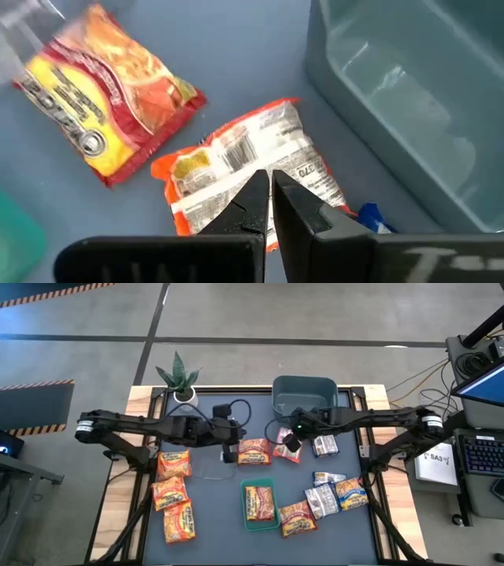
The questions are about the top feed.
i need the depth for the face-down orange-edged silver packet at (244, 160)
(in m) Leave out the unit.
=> 0.205
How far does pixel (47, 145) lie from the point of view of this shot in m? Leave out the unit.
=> 0.239
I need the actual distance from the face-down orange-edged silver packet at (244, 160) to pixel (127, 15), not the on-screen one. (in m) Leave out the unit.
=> 0.195
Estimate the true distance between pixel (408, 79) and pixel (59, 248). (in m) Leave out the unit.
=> 0.357
